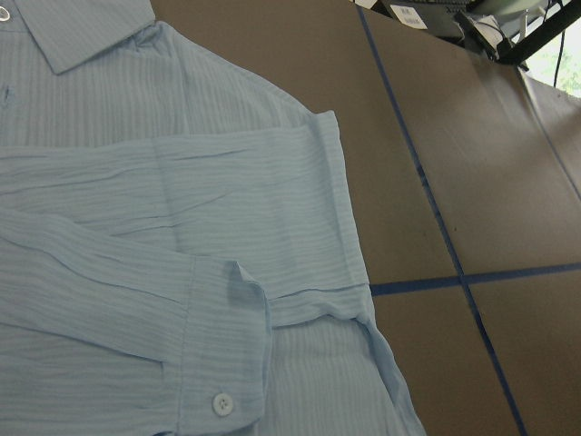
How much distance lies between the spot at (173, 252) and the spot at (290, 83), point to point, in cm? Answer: 22.8 cm.
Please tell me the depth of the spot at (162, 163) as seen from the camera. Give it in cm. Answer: 30.4 cm.
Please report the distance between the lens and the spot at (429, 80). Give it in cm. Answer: 59.1 cm.
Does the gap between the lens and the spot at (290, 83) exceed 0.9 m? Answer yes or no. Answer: No.
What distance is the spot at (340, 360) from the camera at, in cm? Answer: 30.9 cm.
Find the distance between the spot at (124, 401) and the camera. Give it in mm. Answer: 222 mm.
